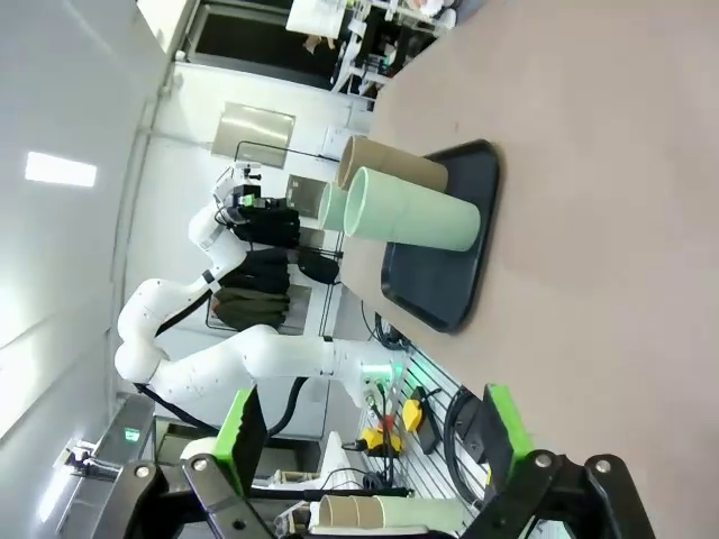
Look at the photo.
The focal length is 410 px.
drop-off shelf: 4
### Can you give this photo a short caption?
A white robot arm stands near a table holding green and brown cups on a tray.

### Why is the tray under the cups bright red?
The tray isn't red; it is black or very dark.

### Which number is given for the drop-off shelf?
The drop-off shelf is number 4.

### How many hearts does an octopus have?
An octopus has three hearts.

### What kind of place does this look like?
A robotics lab or workshop

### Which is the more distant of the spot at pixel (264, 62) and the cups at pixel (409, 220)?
spot at pixel (264, 62)

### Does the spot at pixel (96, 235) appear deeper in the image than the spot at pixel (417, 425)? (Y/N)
Y

